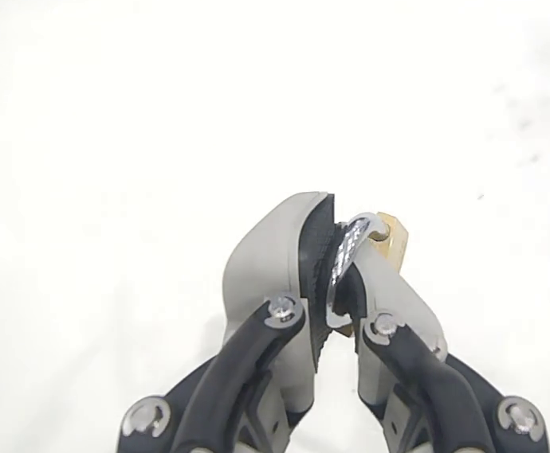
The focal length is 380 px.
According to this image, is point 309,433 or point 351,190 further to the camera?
point 351,190

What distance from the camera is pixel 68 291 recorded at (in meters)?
0.20

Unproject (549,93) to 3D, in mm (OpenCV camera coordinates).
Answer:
(191, -94, 237)

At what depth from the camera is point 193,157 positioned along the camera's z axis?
8.57 inches

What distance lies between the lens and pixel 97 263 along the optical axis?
0.20m

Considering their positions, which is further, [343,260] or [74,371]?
[74,371]

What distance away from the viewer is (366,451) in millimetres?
179

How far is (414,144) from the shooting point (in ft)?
0.73

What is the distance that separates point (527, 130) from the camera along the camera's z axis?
0.23 meters

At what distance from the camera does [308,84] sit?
0.23 m

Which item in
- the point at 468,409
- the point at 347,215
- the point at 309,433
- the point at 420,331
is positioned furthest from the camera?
the point at 347,215

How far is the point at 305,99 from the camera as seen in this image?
22.8 cm

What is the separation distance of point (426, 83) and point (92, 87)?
0.20 m

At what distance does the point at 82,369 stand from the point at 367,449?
0.461 feet

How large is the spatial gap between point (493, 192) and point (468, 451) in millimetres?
197

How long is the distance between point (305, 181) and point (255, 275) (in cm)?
12.6

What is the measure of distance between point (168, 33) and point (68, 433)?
0.22 metres

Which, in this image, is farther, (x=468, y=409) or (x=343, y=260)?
(x=343, y=260)

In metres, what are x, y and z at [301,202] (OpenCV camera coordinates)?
(0.007, -0.007, 0.106)

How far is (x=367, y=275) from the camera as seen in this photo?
0.10 meters

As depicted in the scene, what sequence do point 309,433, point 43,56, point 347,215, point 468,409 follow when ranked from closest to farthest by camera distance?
point 468,409
point 309,433
point 347,215
point 43,56

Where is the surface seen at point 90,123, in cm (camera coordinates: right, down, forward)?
(-9.9, -5.6, 22.3)

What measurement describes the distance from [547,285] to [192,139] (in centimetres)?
22.3
